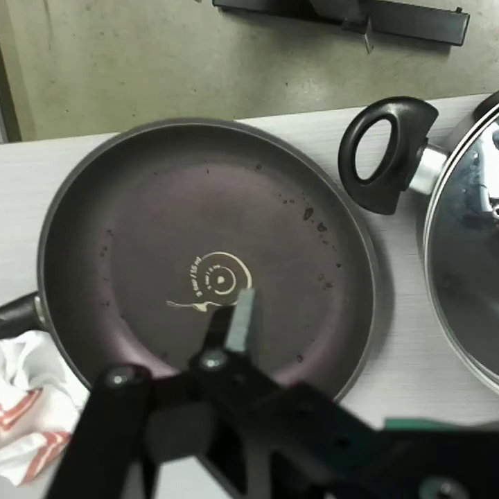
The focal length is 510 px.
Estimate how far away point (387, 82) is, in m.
1.317
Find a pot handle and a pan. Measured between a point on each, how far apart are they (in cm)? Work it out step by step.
Pot handle: pixel (405, 153), depth ≈ 34.9 cm
Pan: pixel (206, 256), depth ≈ 50.5 cm
Offset across the image ≈ 18.1 cm
Depth offset = 50.5 - 34.9 = 15.6 cm
Straight-line distance = √(offset across the image² + depth offset²) = √(18.1² + 15.6²) = 23.9 cm
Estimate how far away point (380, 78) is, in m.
1.318
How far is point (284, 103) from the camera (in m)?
1.371
